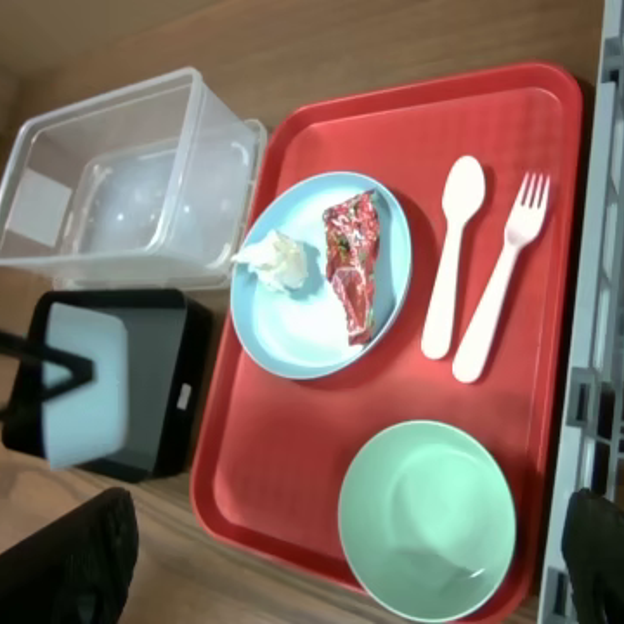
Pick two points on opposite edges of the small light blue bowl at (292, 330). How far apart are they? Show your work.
True size ≈ 18.4 cm
Edges: (246, 351), (396, 201)
Apparent size = √((396 − 246)² + (351 − 201)²) = 212 px
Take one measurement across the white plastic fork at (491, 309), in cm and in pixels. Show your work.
True size ≈ 16.1 cm
Edges: (463, 382), (544, 175)
Apparent size = √((544 − 463)² + (382 − 175)²) = 222 px
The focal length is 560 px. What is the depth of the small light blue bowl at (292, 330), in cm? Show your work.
Distance = focal length × true size ÷ apparent size = 560 × 18.4 ÷ 212 = 48.6 cm
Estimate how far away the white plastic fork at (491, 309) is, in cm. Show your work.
Distance = focal length × true size ÷ apparent size = 560 × 16.1 ÷ 222 = 40.6 cm
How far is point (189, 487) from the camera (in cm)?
48.9
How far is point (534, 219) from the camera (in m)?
0.401
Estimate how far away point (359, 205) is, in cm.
48.0
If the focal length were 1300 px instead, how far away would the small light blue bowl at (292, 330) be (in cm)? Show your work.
Distance = focal length × true size ÷ apparent size = 1300 × 18.4 ÷ 212 = 112.8 cm
